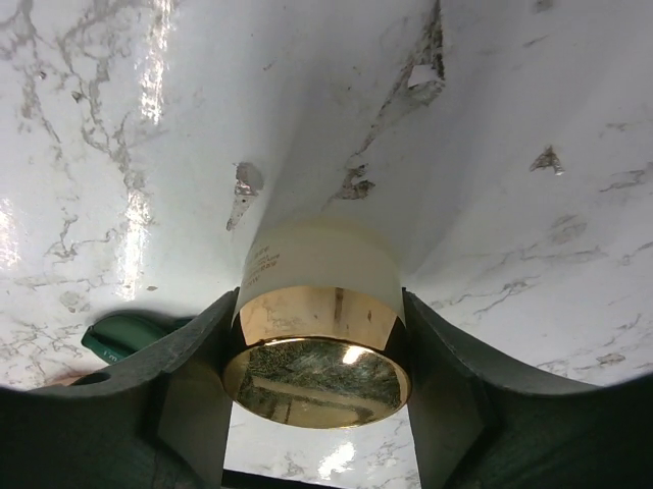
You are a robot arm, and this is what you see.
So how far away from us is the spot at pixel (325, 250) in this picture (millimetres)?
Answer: 123
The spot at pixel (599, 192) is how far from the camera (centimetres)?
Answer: 12.6
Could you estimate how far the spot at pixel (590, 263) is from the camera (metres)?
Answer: 0.147
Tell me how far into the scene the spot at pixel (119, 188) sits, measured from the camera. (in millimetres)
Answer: 129
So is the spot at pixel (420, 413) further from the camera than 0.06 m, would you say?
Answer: yes
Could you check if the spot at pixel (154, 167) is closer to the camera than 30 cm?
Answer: yes
